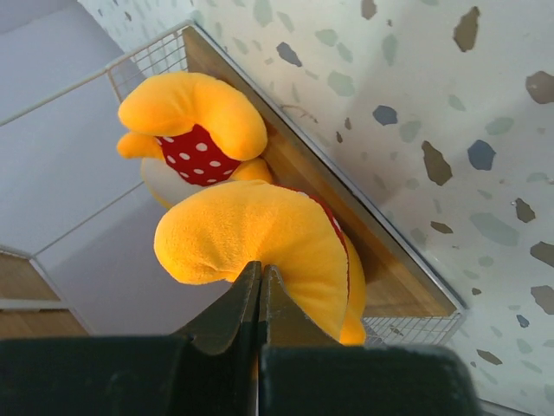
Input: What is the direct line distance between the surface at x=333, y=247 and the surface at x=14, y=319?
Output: They're about 269 mm apart.
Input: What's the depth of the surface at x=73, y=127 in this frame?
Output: That's 462 mm.
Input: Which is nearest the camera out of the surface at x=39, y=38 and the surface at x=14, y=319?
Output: The surface at x=14, y=319 is nearer.
